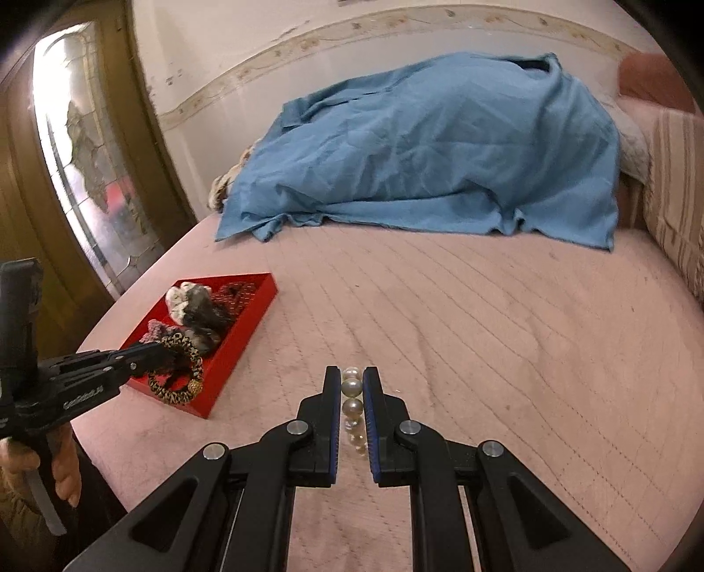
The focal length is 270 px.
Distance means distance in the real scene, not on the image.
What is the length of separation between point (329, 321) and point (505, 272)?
0.862 ft

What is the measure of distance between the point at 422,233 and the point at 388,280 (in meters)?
0.15

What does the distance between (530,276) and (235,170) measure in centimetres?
88.1

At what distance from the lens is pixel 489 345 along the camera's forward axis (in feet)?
0.86

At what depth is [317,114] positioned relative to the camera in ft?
2.23

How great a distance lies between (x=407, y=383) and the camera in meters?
0.26

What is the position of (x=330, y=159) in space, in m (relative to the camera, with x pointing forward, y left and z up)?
(0.537, 0.039, 0.320)

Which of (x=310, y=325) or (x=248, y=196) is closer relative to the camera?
(x=310, y=325)

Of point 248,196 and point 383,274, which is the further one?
point 248,196

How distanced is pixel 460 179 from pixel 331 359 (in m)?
0.41

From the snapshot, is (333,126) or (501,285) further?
(333,126)

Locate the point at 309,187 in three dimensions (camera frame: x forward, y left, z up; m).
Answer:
(0.570, 0.087, 0.264)

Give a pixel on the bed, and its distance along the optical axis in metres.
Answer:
(483, 352), 0.258 metres

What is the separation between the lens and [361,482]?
186mm

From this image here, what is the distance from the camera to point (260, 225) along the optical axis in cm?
61.6

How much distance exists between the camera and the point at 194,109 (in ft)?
2.74

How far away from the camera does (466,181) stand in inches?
17.44

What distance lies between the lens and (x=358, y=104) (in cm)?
58.3
